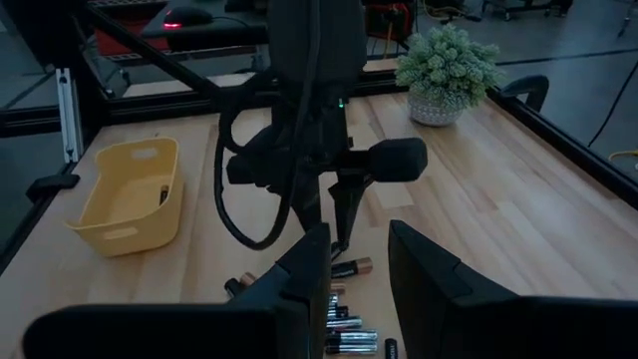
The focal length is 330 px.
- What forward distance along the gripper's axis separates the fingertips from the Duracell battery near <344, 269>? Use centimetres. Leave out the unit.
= 17.7
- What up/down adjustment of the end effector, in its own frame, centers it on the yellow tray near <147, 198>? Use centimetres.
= down 11.5
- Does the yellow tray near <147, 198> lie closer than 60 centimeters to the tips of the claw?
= Yes.
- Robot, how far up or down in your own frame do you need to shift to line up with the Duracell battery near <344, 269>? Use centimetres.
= down 14.1
